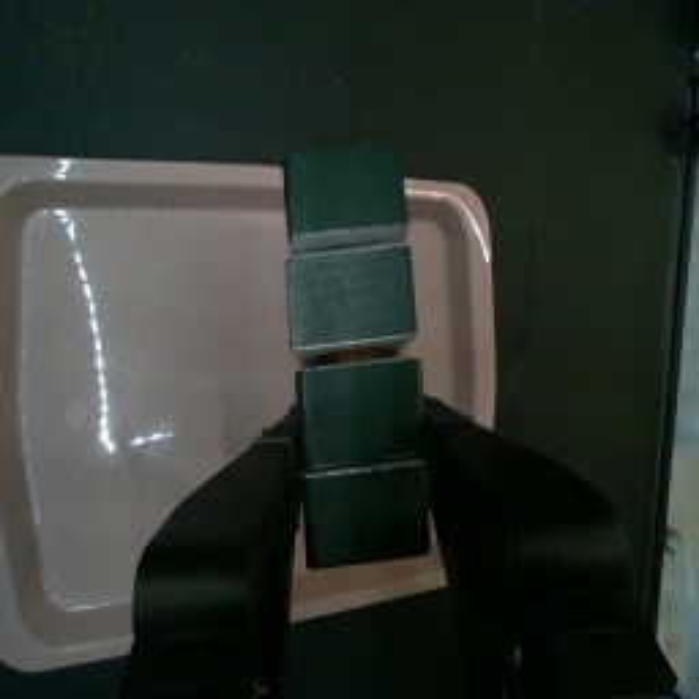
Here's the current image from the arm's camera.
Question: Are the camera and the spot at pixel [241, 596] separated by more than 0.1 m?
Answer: No

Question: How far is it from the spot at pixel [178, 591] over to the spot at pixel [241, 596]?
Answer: Approx. 0.010 m

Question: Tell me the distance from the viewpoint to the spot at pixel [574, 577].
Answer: Approx. 0.072 m

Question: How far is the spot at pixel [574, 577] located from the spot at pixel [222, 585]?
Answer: Approx. 0.059 m

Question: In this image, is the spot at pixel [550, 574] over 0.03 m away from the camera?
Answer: Yes

